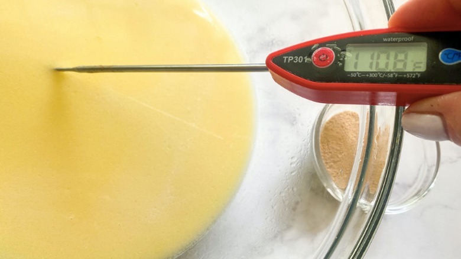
Checking the point at column 362, row 206 against the small glass bowl @ column 407, row 170, the one with less depth is the point at column 362, row 206.
The estimated distance from the point at column 15, row 49 to the small glass bowl @ column 407, row 170 is 18.2 cm.
The range from the camera to the point at column 15, row 49 is 24.2 cm.
The picture puts the point at column 37, row 8 at a depth of 24.8 cm.
